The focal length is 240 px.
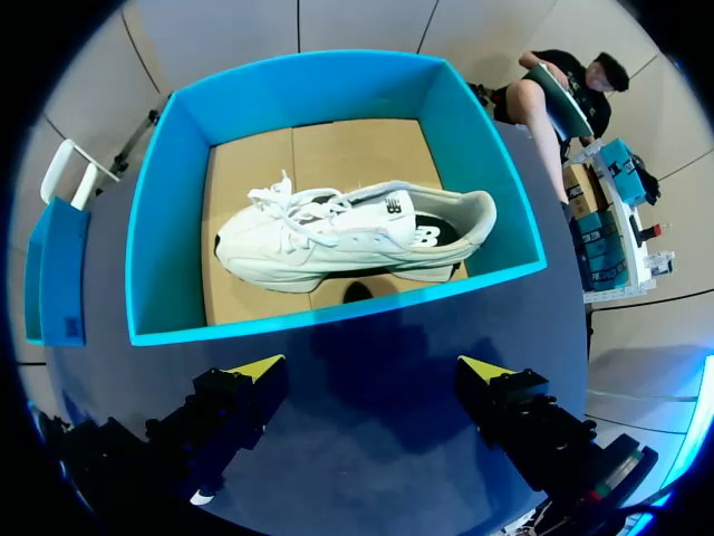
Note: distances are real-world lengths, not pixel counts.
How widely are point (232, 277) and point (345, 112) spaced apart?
0.950 feet

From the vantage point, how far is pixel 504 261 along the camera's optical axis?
228mm

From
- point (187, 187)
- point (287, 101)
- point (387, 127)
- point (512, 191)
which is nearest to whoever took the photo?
point (512, 191)

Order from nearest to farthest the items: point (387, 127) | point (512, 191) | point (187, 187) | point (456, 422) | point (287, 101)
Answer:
point (512, 191) → point (187, 187) → point (287, 101) → point (456, 422) → point (387, 127)

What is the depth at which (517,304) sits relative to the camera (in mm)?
319

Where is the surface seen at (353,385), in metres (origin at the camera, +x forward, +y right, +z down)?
(0.265, -0.024, 0.136)

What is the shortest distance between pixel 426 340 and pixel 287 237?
0.680 ft

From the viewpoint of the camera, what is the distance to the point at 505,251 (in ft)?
0.733

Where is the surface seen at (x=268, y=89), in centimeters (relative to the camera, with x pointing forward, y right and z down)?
(21.4, -13.6, -24.2)

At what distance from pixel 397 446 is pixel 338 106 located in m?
0.493

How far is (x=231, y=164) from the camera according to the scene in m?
0.277

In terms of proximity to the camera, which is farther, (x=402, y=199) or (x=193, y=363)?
(x=193, y=363)

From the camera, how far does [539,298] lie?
0.329 meters

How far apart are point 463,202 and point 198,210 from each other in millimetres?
336

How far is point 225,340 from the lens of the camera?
9.79 inches

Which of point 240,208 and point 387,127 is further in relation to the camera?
point 387,127

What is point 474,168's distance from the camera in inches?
9.54

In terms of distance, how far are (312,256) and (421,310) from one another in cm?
16.0

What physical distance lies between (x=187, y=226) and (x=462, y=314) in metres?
0.382

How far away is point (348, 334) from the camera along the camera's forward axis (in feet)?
0.901

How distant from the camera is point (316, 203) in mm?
206

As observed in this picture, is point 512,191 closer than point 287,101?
Yes

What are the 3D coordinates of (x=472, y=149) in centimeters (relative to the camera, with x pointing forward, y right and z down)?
(23.4, 12.0, -15.0)
